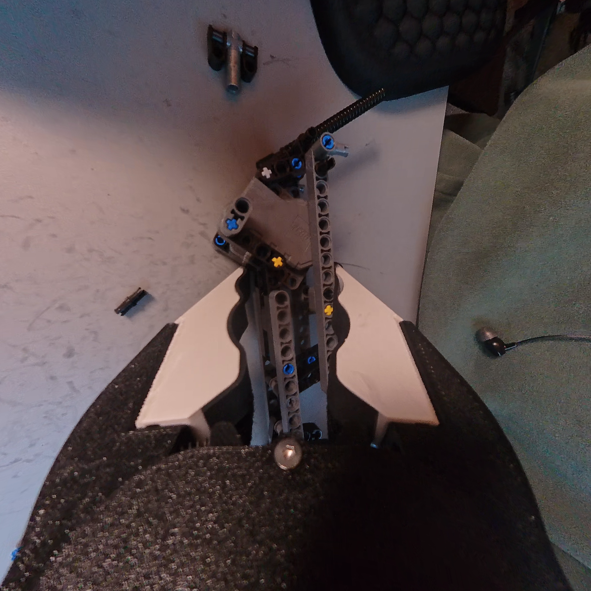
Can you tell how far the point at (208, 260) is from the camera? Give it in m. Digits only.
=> 0.143
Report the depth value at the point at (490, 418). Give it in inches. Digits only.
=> 2.5
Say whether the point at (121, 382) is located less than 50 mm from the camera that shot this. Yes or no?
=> No.
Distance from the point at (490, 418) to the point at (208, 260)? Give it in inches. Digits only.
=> 5.4
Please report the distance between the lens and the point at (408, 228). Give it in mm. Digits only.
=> 216
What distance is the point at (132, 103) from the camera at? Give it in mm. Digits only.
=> 115
